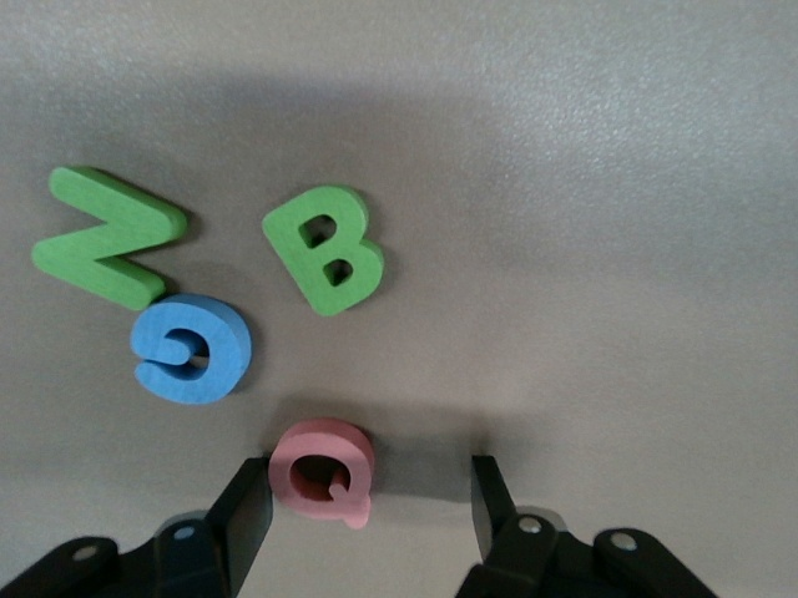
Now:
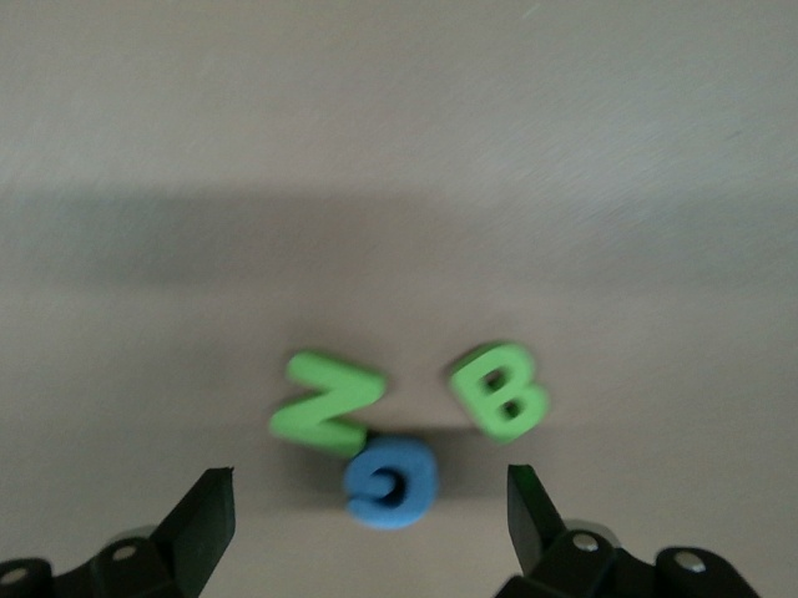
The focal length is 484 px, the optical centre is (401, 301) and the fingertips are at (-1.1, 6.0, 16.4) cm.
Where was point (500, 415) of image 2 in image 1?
[323, 277]
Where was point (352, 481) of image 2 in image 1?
[141, 340]
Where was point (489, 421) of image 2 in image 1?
[308, 283]
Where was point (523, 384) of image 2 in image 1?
[352, 241]
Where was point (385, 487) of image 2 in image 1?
[184, 352]
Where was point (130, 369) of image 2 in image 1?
out of view
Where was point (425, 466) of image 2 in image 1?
[232, 333]
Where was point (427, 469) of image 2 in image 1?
[234, 336]
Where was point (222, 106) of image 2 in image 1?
out of view
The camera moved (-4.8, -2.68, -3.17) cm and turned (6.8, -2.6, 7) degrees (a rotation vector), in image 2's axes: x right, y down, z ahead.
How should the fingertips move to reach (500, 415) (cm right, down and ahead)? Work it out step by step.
Match in image 1: (323, 277)
Lens distortion: small
Without the rotation = (323, 277) rotated by (-6.8, 2.6, -7) degrees = (346, 343)
Shift in x = 346 − 500 = -154 px
Pixels from centre = 346 − 401 = -55 px
Depth = (focal length × move right − pixels from centre × move ahead) / shift = (484 × (-4.8) − (-55) × (-3.17)) / (-154) = (-2323.2 − 174.35) / (-154) = -2497.55 / (-154) = 16.2 cm
Right of the camera = (x − centre x) × depth / focal length = (500 − 401) × 16.2 / 484 = 3.3 cm
Down from the camera = (y − centre y) × depth / focal length = (415 − 301) × 16.2 / 484 = 3.8 cm
Offset = (right, down, depth) − fingertips = (3.3, 3.8, 16.2) − (-1.1, 6.0, 16.4) = (4.4, -2.2, -0.2) cm
Would the fingertips close on that exact spot? no
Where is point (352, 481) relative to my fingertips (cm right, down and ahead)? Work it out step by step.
Match in image 1: (141, 340)
Lens distortion: small
Without the rotation = (141, 340) rotated by (-6.8, 2.6, -7) degrees = (174, 427)
Shift in x = 174 − 352 = -178 px
Pixels from centre = 174 − 401 = -227 px
Depth = (focal length × move right − pixels from centre × move ahead) / shift = (484 × (-4.8) − (-227) × (-3.17)) / (-178) = (-2323.2 − 719.59) / (-178) = -3042.79 / (-178) = 17.1 cm
Right of the camera = (x − centre x) × depth / focal length = (352 − 401) × 17.1 / 484 = -1.7 cm
Down from the camera = (y − centre y) × depth / focal length = (481 − 301) × 17.1 / 484 = 6.4 cm
Offset = (right, down, depth) − fingertips = (-1.7, 6.4, 17.1) − (-1.1, 6.0, 16.4) = (-0.6, 0.4, 0.7) cm
Would the fingertips close on that exact spot? maybe
